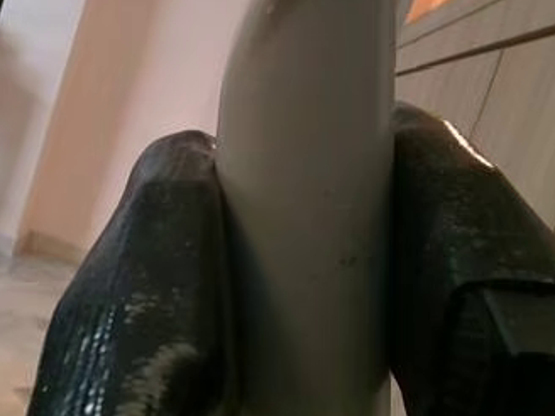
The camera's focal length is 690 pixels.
viewer distance to the spot at [293, 411]: 0.082 metres
the spot at [400, 168] depth (from camera): 0.077 metres
the spot at [241, 78] depth value: 0.072 metres
the spot at [339, 190] distance to camera: 0.074 metres
viewer distance to the spot at [349, 327]: 0.077 metres
the spot at [241, 88] depth from viewpoint: 0.073 metres
